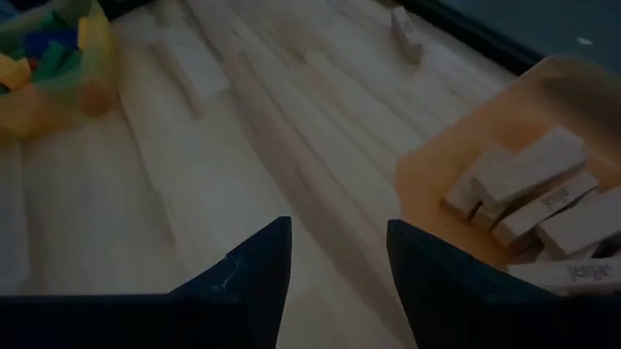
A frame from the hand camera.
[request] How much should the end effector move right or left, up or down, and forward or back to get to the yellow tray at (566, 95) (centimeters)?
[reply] For the jaws to reach the yellow tray at (566, 95), they need to travel 20.9 centimetres to the right, 2.6 centimetres up and 18.5 centimetres forward.
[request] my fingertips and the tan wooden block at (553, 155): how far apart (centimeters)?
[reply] From the end effector fingertips to the tan wooden block at (553, 155) it is 20.2 centimetres.
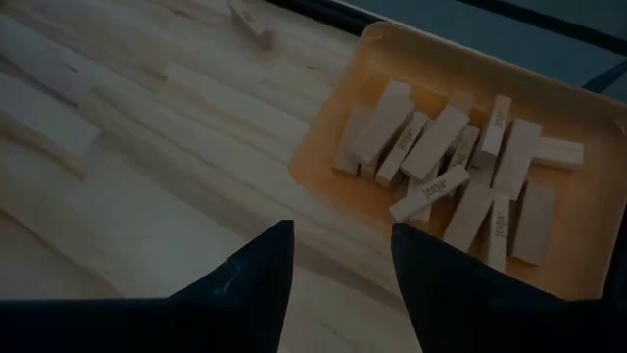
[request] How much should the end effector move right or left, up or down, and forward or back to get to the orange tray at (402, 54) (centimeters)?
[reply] For the jaws to reach the orange tray, they need to travel 8.0 centimetres to the right, 6.0 centimetres up and 26.9 centimetres forward.
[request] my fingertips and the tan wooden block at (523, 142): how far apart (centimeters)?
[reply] From the end effector fingertips to the tan wooden block at (523, 142) it is 26.9 centimetres.
